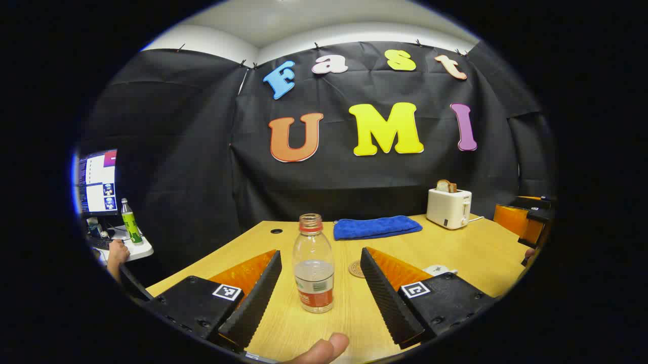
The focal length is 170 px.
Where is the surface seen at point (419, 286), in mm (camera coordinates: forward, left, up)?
(64, -57, -67)

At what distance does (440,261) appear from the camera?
0.948 feet

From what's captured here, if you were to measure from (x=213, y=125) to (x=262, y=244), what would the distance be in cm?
66.6

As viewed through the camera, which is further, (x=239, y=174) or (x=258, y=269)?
(x=239, y=174)

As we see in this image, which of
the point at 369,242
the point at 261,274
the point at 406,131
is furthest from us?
the point at 406,131

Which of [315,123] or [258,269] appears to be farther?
[315,123]

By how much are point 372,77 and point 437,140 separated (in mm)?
471

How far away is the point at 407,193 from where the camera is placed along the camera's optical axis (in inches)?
25.23

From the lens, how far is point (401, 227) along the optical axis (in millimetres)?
499

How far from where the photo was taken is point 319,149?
0.694 meters

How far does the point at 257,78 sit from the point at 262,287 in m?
1.109

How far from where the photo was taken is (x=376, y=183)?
652mm

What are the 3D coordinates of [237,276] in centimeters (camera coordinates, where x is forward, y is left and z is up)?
(8.8, 6.2, -7.5)

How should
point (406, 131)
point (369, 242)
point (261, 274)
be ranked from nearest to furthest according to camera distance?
point (261, 274) → point (369, 242) → point (406, 131)

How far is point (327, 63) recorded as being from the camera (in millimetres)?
646

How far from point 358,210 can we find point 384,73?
2.665ft

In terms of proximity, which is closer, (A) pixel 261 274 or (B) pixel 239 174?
(A) pixel 261 274

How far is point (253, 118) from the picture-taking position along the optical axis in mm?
731

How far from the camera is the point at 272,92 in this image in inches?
28.83

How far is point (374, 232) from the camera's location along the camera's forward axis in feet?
1.603

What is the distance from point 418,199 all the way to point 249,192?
0.813 m

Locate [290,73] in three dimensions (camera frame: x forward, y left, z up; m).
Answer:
(0.705, 0.185, 0.737)

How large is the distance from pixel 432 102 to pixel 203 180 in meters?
1.164
